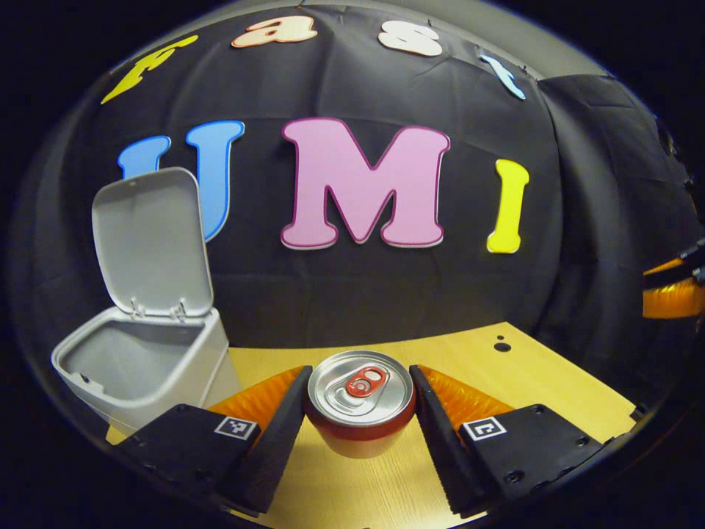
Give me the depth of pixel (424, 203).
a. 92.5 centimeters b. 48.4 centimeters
b.
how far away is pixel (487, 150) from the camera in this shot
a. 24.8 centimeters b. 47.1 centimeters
b.
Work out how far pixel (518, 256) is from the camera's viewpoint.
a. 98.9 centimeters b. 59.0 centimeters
b.
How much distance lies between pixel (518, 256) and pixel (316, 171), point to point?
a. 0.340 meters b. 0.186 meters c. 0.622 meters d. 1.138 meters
c.
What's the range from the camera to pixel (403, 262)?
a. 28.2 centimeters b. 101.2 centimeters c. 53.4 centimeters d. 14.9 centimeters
c.
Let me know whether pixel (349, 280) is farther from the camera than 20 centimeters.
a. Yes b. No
a.
